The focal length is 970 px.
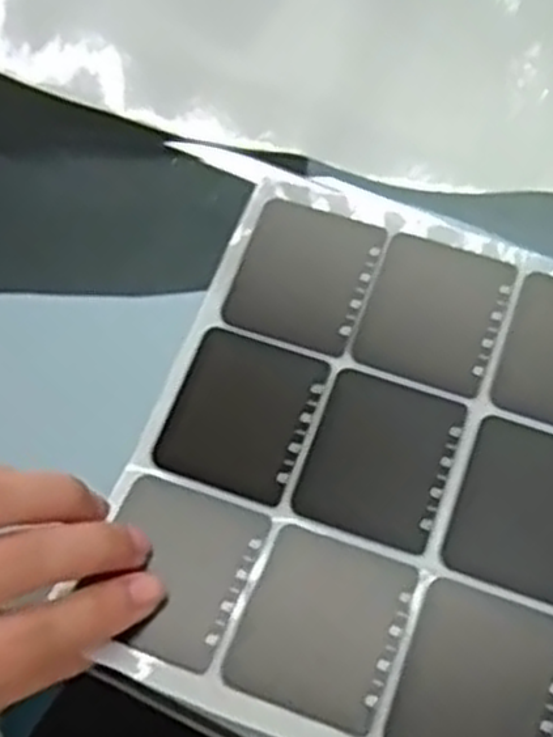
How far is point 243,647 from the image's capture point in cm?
31.0

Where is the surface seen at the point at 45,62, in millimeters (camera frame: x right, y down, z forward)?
(-92, -122, 390)

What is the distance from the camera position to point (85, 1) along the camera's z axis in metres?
0.400

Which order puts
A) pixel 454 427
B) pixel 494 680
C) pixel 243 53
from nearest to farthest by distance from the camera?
pixel 494 680 → pixel 454 427 → pixel 243 53

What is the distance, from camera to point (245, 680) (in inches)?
12.05

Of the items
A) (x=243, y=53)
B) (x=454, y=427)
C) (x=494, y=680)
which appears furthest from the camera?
(x=243, y=53)

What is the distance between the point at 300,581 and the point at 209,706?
4.6 centimetres

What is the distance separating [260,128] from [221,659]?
0.201m

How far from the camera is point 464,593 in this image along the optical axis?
319mm

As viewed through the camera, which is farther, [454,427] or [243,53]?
[243,53]

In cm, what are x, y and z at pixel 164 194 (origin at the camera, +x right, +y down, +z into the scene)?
(-4.4, -6.9, 38.4)

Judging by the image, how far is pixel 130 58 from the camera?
0.394 m

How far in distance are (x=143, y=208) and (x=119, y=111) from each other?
0.039m

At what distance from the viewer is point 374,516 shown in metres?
0.332

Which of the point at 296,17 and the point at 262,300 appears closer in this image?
the point at 262,300

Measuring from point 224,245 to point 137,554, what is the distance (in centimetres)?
12.2

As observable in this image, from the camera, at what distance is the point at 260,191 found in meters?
0.376

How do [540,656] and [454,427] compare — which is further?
[454,427]

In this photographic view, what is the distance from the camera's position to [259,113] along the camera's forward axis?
0.389m

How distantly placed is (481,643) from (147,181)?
21.4cm

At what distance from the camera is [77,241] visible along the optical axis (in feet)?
1.276

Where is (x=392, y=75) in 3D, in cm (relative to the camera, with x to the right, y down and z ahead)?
(4.7, -11.9, 38.5)

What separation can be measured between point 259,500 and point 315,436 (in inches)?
1.15
